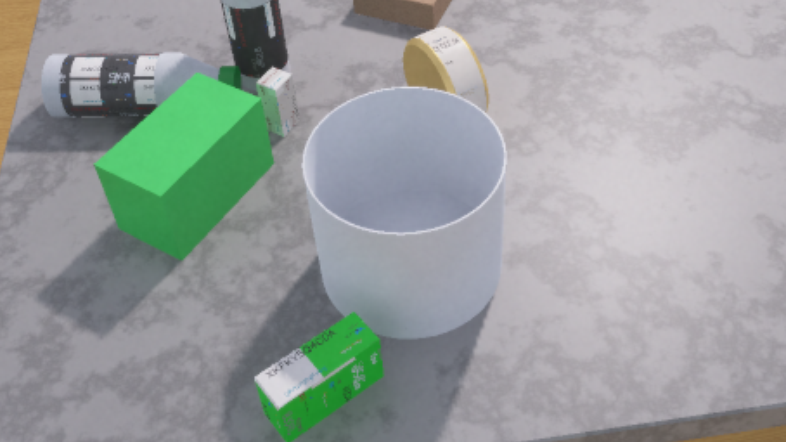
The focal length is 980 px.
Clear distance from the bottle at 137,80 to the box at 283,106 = 1.1 inches
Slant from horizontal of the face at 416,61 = 90°
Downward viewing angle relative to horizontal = 50°
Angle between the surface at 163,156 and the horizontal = 0°
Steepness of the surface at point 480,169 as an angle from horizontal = 90°
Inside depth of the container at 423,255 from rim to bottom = 4.2 inches
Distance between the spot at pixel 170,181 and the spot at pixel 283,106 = 5.5 inches
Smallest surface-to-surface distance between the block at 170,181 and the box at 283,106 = 1.1 inches
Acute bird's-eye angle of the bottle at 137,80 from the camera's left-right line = 2°
